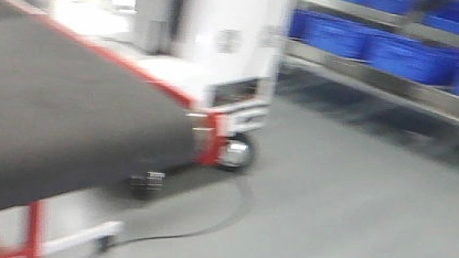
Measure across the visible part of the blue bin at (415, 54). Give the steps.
Actual span ≈ 19.1 cm
Endpoints: (410, 78), (419, 42)
Apparent span = √((419 − 410)² + (78 − 42)²) = 37 px
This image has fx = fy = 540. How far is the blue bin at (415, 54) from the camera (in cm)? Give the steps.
Depth = focal length × actual span ÷ apparent span = 540 × 19.1 ÷ 37 = 278.8 cm
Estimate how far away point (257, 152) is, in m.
2.707
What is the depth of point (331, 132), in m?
3.058
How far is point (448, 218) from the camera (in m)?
2.337
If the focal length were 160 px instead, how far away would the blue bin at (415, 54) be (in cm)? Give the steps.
Depth = focal length × actual span ÷ apparent span = 160 × 19.1 ÷ 37 = 82.6 cm
